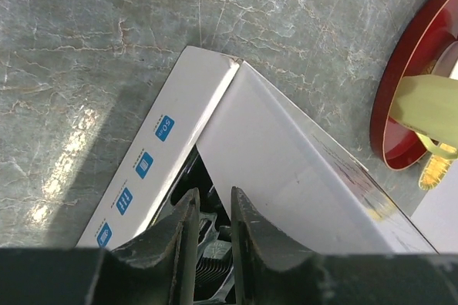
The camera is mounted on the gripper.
Question: How much approach distance remains between the fingertips and the box at pixel [258, 145] (millimetres)? Leave out the unit.
Answer: 23

Question: The pale yellow mug at pixel [426, 99]: nearer than 600 mm to the end effector's fingertips?
Answer: Yes.

Question: Left or right: which way must the jaws travel to line up with the box at pixel [258, 145]?
Answer: right

